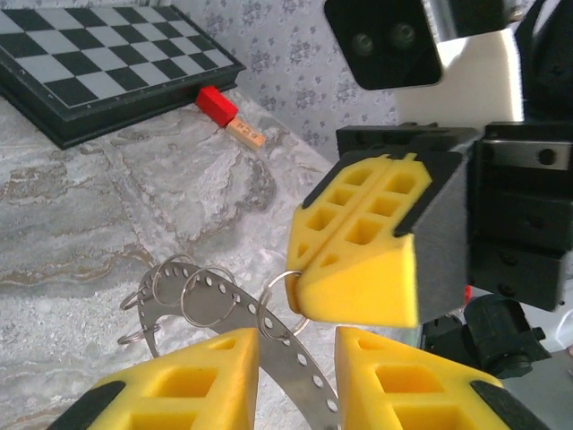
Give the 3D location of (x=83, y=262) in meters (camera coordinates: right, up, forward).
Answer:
(-0.196, -0.044, 0.329)

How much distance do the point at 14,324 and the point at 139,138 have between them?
26.2 centimetres

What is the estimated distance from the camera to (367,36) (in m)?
0.130

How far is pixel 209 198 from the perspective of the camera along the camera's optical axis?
1.508 feet

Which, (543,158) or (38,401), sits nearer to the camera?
(543,158)

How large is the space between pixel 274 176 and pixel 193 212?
0.549 feet

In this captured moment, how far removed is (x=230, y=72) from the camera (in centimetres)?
60.7

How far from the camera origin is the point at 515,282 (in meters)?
0.136

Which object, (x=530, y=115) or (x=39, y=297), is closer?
(x=530, y=115)

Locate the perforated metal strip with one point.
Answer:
(300, 369)

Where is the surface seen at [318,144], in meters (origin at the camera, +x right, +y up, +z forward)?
(0.058, 0.150, 0.746)

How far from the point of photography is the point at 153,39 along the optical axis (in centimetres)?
53.7

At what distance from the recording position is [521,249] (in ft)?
0.429

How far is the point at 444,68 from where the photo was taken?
12.3 centimetres

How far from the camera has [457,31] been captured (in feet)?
0.383

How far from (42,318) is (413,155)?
313mm

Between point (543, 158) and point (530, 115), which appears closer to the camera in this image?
point (543, 158)
